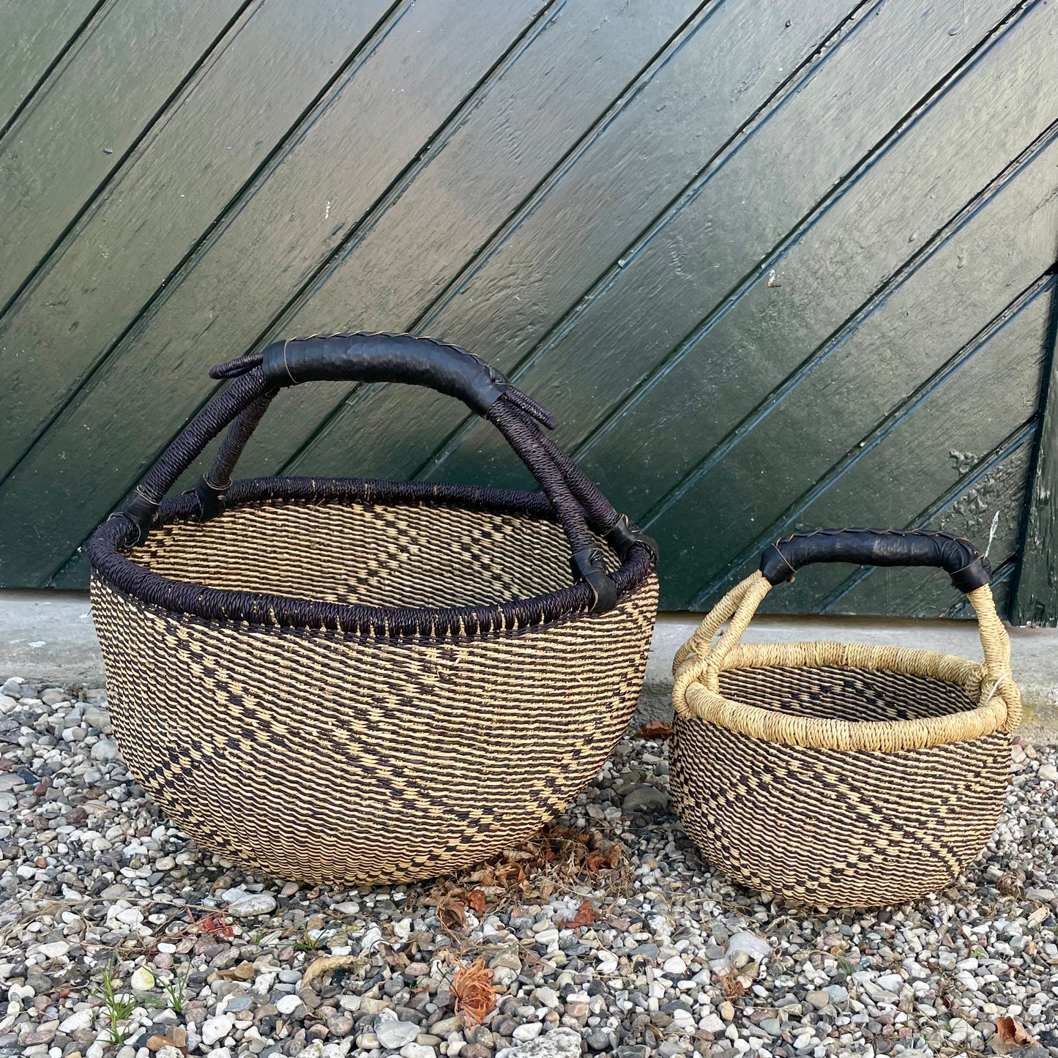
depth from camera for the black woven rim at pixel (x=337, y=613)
Maybe 1.00 metres.
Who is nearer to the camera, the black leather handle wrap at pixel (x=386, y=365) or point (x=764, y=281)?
The black leather handle wrap at pixel (x=386, y=365) is closer.
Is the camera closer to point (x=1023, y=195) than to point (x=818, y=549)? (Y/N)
N
